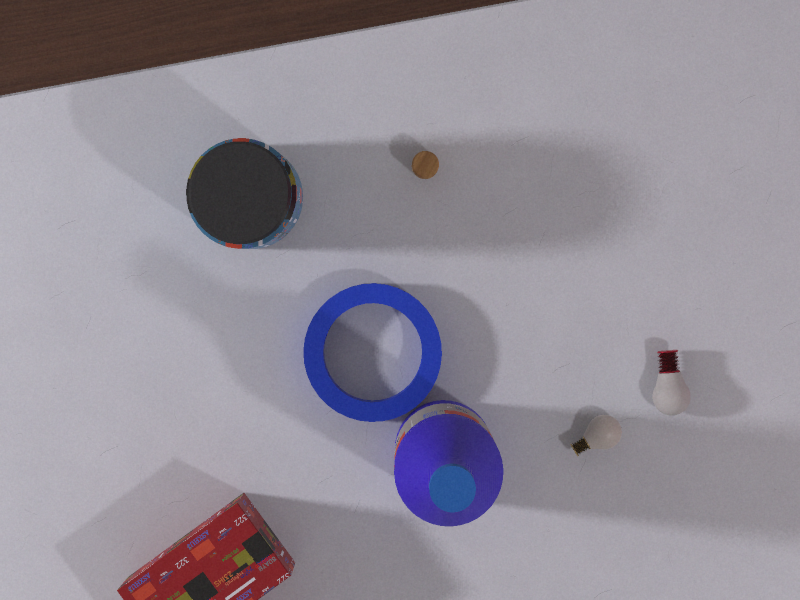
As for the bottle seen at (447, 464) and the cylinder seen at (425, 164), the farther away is the cylinder.
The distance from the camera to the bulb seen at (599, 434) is 1.7 m.
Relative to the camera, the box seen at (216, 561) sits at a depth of 1.7 m.
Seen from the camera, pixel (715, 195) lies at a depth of 1.8 m.
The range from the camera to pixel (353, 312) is 1.8 m.
